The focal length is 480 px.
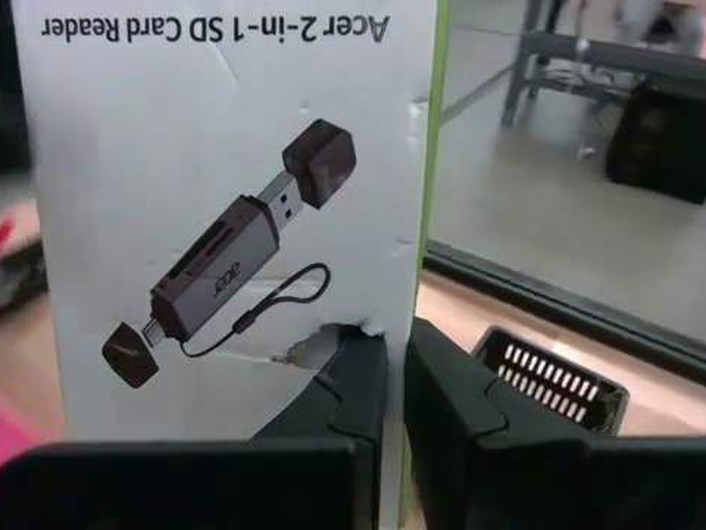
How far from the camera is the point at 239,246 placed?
0.09 metres

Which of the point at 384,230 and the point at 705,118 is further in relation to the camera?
the point at 705,118

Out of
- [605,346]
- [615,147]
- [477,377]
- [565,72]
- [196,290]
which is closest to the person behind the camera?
[477,377]

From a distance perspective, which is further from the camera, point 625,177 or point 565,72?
point 565,72

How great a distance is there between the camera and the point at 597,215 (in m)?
2.08

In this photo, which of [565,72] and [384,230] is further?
[565,72]

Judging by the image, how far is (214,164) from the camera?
3.58 inches

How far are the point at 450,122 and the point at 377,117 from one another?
2.87 m

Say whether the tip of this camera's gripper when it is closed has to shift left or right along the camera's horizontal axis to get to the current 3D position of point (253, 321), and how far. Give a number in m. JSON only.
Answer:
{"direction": "left", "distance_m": 0.031}

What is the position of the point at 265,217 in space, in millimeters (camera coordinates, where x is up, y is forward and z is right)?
(9, 92, -17)

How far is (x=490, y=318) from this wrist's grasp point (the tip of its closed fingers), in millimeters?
402

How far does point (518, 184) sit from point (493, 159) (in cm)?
25.4

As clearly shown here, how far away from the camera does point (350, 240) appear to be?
0.301 ft

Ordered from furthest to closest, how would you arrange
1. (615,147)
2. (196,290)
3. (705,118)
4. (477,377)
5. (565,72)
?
(565,72) → (615,147) → (705,118) → (196,290) → (477,377)

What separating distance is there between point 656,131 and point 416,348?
8.095 ft

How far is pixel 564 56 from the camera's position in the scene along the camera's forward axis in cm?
239.3

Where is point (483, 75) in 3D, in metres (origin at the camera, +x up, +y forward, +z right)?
(1.317, 3.316, 0.909)

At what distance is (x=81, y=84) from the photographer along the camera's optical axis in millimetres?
90

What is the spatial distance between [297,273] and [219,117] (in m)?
0.03

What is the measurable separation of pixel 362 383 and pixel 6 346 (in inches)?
18.93

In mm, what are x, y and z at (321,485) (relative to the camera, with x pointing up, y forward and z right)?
(-16, 36, -2)

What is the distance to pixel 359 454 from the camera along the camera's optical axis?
0.118 feet

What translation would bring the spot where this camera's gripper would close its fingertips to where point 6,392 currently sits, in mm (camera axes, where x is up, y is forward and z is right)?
(-88, 286, -298)

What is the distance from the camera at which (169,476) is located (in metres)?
0.04

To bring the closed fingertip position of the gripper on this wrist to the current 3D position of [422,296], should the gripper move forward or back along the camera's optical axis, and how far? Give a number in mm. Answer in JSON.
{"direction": "forward", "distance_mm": 400}

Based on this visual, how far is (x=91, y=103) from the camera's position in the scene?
90mm

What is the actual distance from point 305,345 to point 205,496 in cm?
6.2
